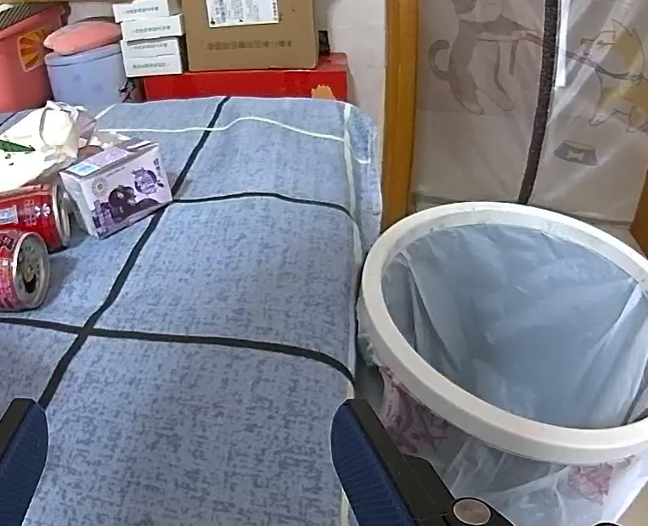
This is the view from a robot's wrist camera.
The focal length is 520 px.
Query: Could you check which is nearer to the camera, the surface at 436,481 or the surface at 173,180? Format: JSON
Result: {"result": "surface at 436,481"}
Query: how far away is the surface at 173,180 from the surface at 73,471
(in cm) Format: JSON
Result: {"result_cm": 29.7}
Query: Depth to the surface at 73,471, please. (in cm) Format: JSON
Result: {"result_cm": 19.5}
Query: Find the real distance, not the image one, between the surface at 490,226 and the surface at 288,60. (in cm) Format: JSON
Result: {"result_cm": 63.5}
